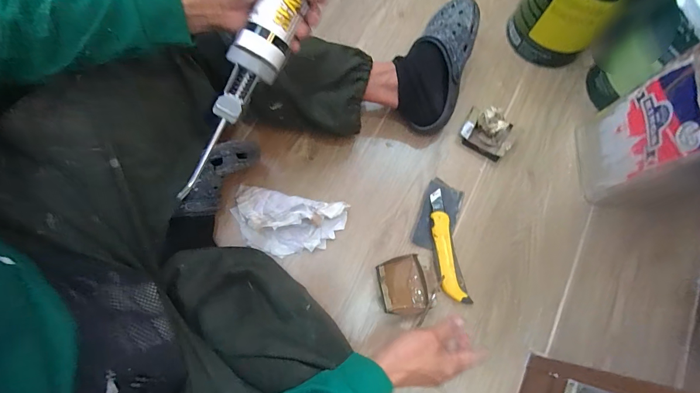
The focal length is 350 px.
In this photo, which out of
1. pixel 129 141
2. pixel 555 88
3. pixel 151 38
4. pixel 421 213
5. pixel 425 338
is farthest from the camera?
pixel 555 88

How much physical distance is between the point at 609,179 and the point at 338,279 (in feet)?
1.525

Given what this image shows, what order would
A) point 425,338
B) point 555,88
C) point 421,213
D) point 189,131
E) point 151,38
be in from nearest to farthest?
point 151,38 → point 425,338 → point 189,131 → point 421,213 → point 555,88

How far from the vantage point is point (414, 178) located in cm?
61.7

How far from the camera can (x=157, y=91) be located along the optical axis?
0.460 m

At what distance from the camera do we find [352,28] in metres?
0.682

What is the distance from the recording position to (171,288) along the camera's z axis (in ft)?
1.523

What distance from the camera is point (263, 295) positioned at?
50.5 cm

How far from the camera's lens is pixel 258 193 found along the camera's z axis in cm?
57.5

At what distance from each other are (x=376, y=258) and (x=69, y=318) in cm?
39.7

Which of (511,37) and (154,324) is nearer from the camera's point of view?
(154,324)

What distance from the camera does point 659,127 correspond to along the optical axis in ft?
1.576

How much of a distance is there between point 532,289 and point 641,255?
0.688ft

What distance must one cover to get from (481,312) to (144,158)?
21.32 inches

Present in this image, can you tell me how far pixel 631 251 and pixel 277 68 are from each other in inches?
25.49

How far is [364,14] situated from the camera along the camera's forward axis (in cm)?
70.3

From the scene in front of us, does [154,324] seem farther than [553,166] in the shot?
No

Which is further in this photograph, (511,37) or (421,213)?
(511,37)

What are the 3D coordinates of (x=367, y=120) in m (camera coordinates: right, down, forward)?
(0.033, -0.140, 0.646)

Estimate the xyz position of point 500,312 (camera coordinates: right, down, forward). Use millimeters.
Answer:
(241, 186, 562)

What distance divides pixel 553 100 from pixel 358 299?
527mm

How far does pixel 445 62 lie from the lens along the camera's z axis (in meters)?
0.585

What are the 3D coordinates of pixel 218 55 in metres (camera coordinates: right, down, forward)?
(-0.180, -0.193, 0.481)
